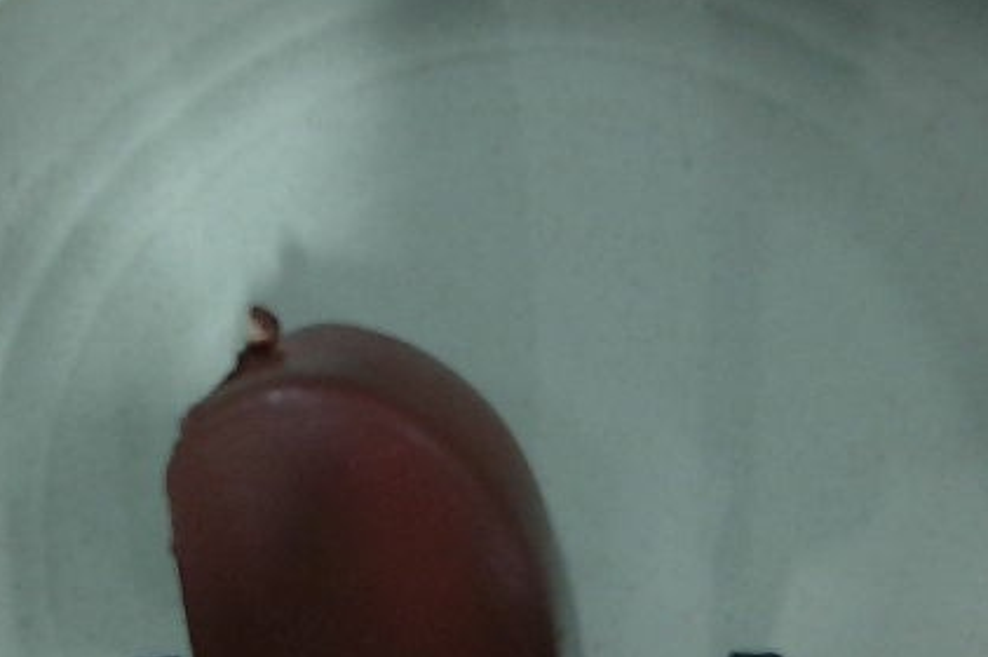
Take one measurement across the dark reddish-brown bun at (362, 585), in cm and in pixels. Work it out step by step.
Actual span ≈ 4.1 cm
Edge pixels: (181, 598), (553, 572)
Span in pixels = √((553 - 181)² + (598 - 572)²) = 373 px
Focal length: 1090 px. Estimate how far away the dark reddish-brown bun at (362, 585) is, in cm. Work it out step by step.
Depth = focal length × actual span / span in pixels = 1090 × 4.1 / 373 = 12.0 cm
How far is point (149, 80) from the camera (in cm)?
13.0
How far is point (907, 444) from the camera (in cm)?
15.0
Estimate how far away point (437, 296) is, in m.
0.144
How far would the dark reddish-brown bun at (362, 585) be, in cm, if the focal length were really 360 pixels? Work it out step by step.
Depth = focal length × actual span / span in pixels = 360 × 4.1 / 373 = 4.0 cm
